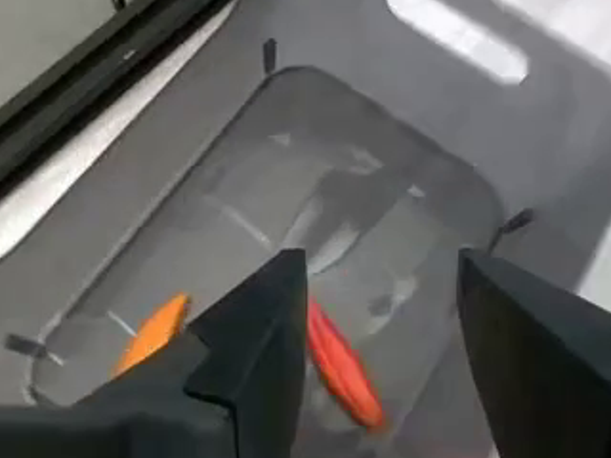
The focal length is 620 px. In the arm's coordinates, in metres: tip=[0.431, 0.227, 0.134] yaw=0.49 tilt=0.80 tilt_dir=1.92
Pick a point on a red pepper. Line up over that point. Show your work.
Red pepper: pixel (335, 357)
Spot straight below the gripper: (307, 382)
Offset right in the image ~ 0.009 m
Offset up in the image ~ 0.008 m
Image right, in the arm's axes = (cos(yaw), sin(yaw)) = (cos(0.49), sin(0.49)) = (0.882, 0.471)
Image up, in the arm's axes = (-sin(yaw), cos(yaw)) = (-0.471, 0.882)
Move = offset right * image right + offset up * image up = 0.009 * (0.882, 0.471) + 0.008 * (-0.471, 0.882) = (0.004, 0.011) m
Target = tip + move = (0.431, 0.227) + (0.004, 0.011) = (0.435, 0.238) m
Distance to move = sqrt(0.004**2 + 0.011**2) = 0.012 m
Lined up already (within 0.02 m)? 0.012 < 0.02, so yes
